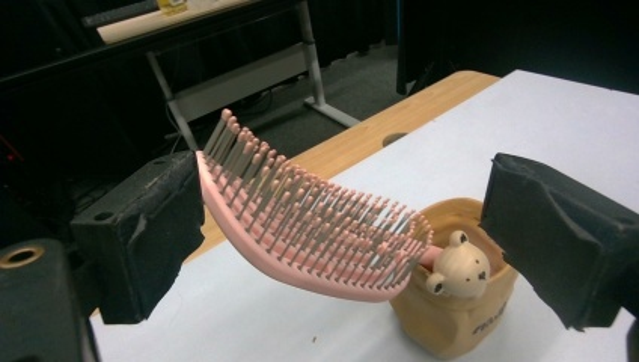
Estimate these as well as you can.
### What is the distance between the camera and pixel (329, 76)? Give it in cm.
Roughly 228.2 cm from the viewpoint.

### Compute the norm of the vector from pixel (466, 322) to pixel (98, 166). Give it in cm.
Somewhere around 171.9 cm.

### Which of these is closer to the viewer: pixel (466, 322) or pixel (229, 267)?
Pixel (466, 322), it seems.

